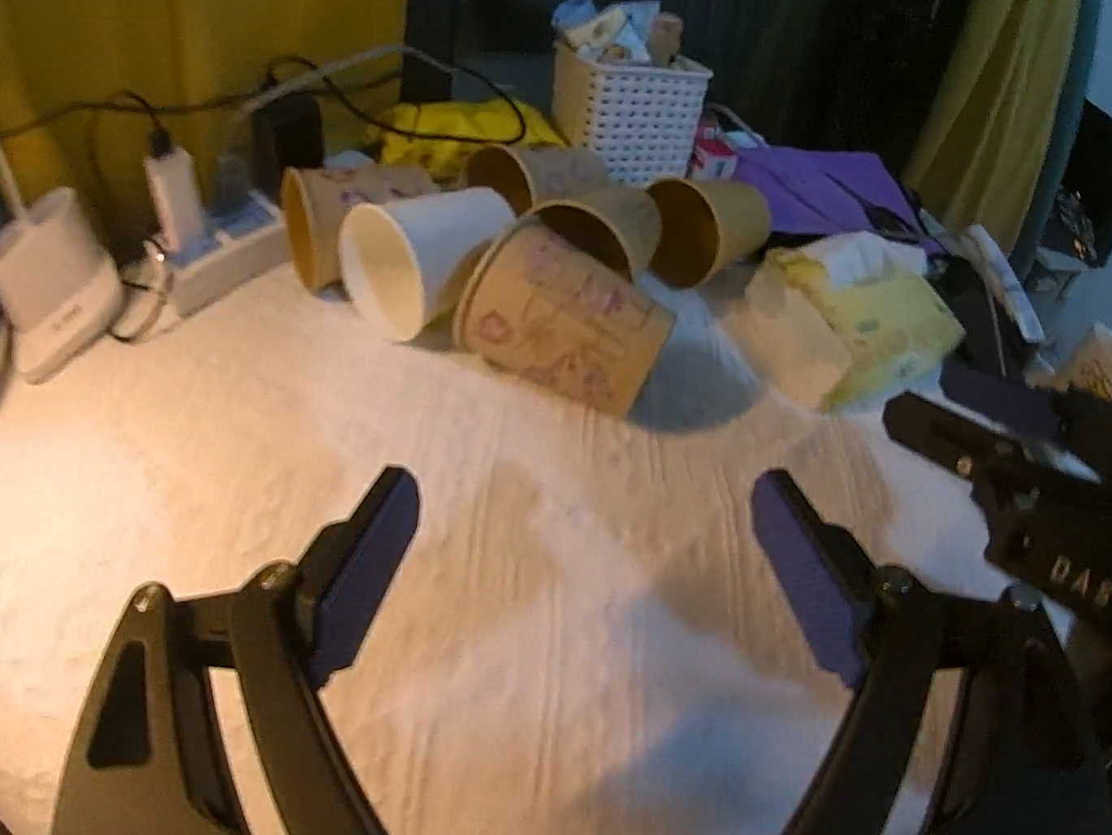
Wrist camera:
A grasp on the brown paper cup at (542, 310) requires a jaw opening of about 60 millimeters.
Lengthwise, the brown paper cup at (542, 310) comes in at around 84 millimeters.
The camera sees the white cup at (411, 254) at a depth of 212 millimeters.
